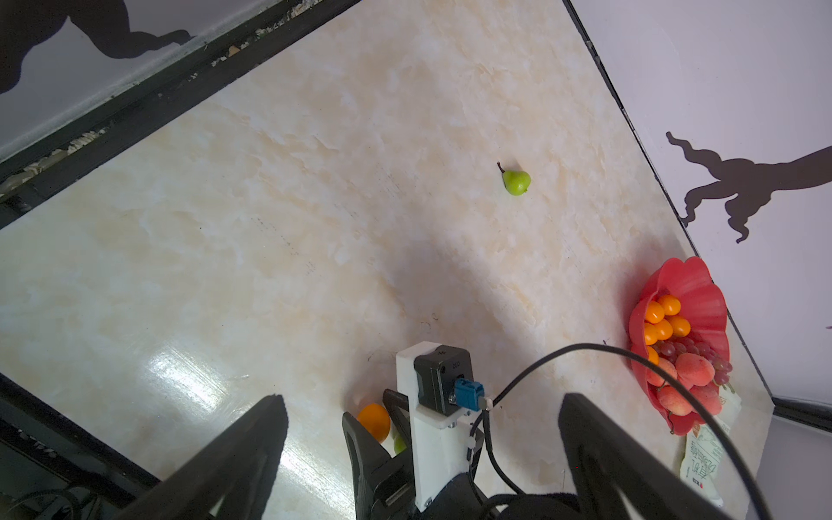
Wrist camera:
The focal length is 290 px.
After rotating the frame by 180°, which direction from the green fruit at (x=515, y=179), right or left, would you look to find the orange ball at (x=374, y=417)?
right
With pixel x growing to the right, is the x of the orange ball minus the x of the green fruit at (x=515, y=179) negative or positive?
negative
